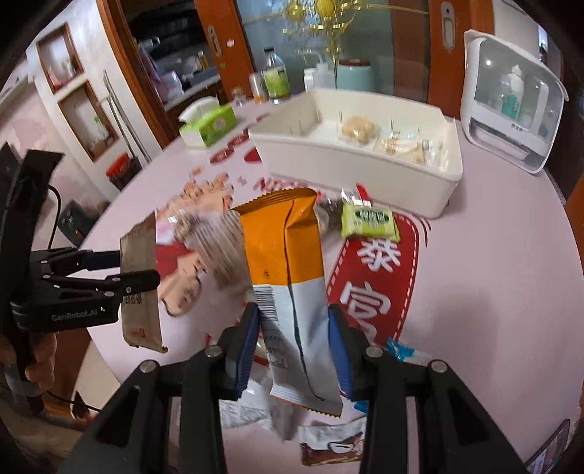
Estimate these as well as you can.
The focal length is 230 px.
the spot at 365,121–the spot at 434,240 distance (centimeters): 28.6
range to the spot at 365,121 (centimeters): 38.4
camera proximity the spot at 298,234 vs the spot at 404,371: spot at 404,371
